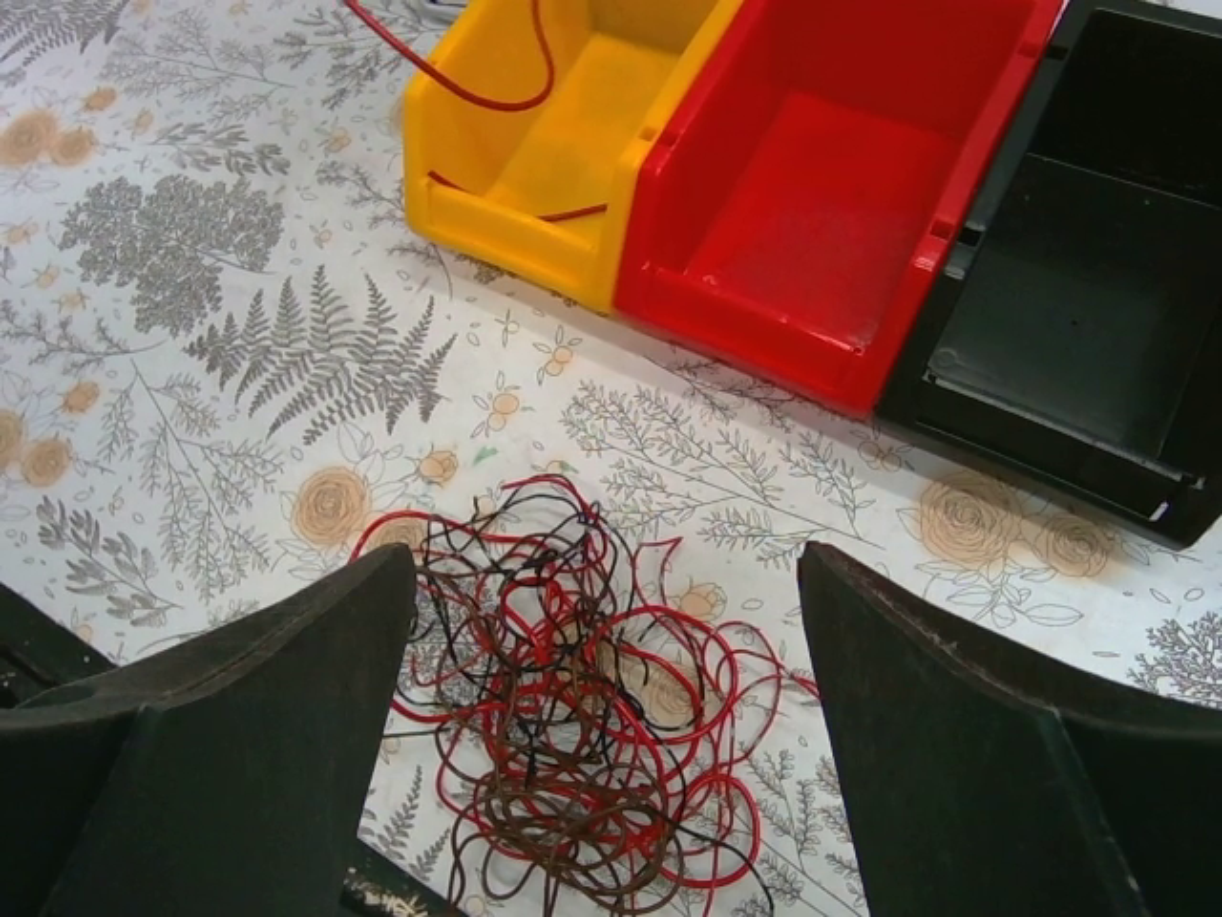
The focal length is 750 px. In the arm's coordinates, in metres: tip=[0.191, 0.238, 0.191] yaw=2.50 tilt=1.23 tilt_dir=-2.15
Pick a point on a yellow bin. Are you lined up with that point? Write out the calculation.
Yellow bin: pixel (631, 56)
Where the gripper would land if it went straight down: (689, 659)
Offset right in the image ≈ -0.019 m
Offset up in the image ≈ 0.328 m
Image right, in the arm's axes = (cos(yaw), sin(yaw)) = (cos(2.50), sin(2.50)) = (-0.801, 0.598)
Image up, in the arm's axes = (-sin(yaw), cos(yaw)) = (-0.598, -0.801)
Move = offset right × image right + offset up × image up = -0.019 × (-0.801, 0.598) + 0.328 × (-0.598, -0.801) = (-0.181, -0.274) m
Goal = tip + move = (0.191, 0.238) + (-0.181, -0.274) = (0.010, -0.036) m
Distance to move = √((-0.181)² + (-0.274)²) = 0.328 m
Lined up (within 0.02 m)? 0.328 ≥ 0.02, so no
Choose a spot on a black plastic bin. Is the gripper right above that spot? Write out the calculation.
Black plastic bin: pixel (1058, 363)
Where the gripper would land if it went straight down: (689, 659)
Offset right in the image ≈ 0.165 m
Offset up in the image ≈ 0.120 m
Image right, in the arm's axes = (cos(yaw), sin(yaw)) = (cos(2.50), sin(2.50)) = (-0.801, 0.598)
Image up, in the arm's axes = (-sin(yaw), cos(yaw)) = (-0.598, -0.801)
Move = offset right × image right + offset up × image up = 0.165 × (-0.801, 0.598) + 0.120 × (-0.598, -0.801) = (-0.204, 0.003) m
Goal = tip + move = (0.191, 0.238) + (-0.204, 0.003) = (-0.013, 0.241) m
Distance to move = √((-0.204)² + 0.003²) = 0.204 m
Lined up (within 0.02 m)? 0.204 ≥ 0.02, so no
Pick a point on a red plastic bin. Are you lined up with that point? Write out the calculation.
Red plastic bin: pixel (808, 180)
Where the gripper would land if it went straight down: (689, 659)
Offset right in the image ≈ 0.069 m
Offset up in the image ≈ 0.230 m
Image right, in the arm's axes = (cos(yaw), sin(yaw)) = (cos(2.50), sin(2.50)) = (-0.801, 0.598)
Image up, in the arm's axes = (-sin(yaw), cos(yaw)) = (-0.598, -0.801)
Move = offset right × image right + offset up × image up = 0.069 × (-0.801, 0.598) + 0.230 × (-0.598, -0.801) = (-0.193, -0.143) m
Goal = tip + move = (0.191, 0.238) + (-0.193, -0.143) = (-0.002, 0.095) m
Distance to move = √((-0.193)² + (-0.143)²) = 0.240 m
Lined up (within 0.02 m)? 0.240 ≥ 0.02, so no
